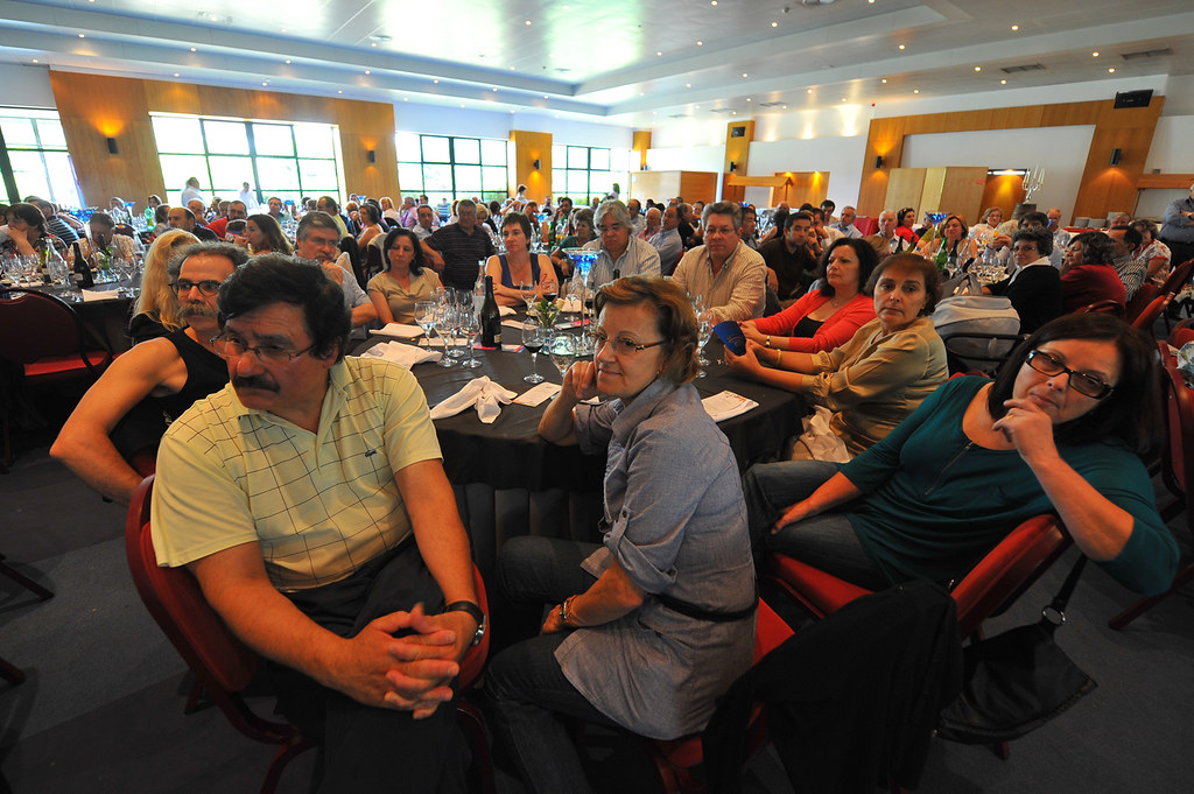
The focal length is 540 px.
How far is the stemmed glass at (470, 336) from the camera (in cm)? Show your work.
Opposite edges: (466, 305), (471, 368)
Real size: about 30.9 cm
Apparent size = sqrt((471 - 466)^2 + (368 - 305)^2) = 63 px
Distance from the camera = focal length * real size / apparent size = 540 * 30.9 / 63 = 264.9 cm
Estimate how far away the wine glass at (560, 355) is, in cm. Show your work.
Opposite edges: (554, 335), (562, 377)
Real size: about 20.0 cm
Apparent size = sqrt((562 - 554)^2 + (377 - 335)^2) = 43 px
Distance from the camera = focal length * real size / apparent size = 540 * 20.0 / 43 = 251.2 cm
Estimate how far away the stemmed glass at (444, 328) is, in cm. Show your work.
Opposite edges: (446, 298), (445, 367)
Real size: about 32.6 cm
Apparent size = sqrt((446 - 445)^2 + (367 - 298)^2) = 69 px
Distance from the camera = focal length * real size / apparent size = 540 * 32.6 / 69 = 255.1 cm
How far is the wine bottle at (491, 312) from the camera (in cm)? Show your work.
Opposite edges: (491, 276), (490, 349)
Real size: about 38.9 cm
Apparent size = sqrt((491 - 490)^2 + (349 - 276)^2) = 73 px
Distance from the camera = focal length * real size / apparent size = 540 * 38.9 / 73 = 287.8 cm
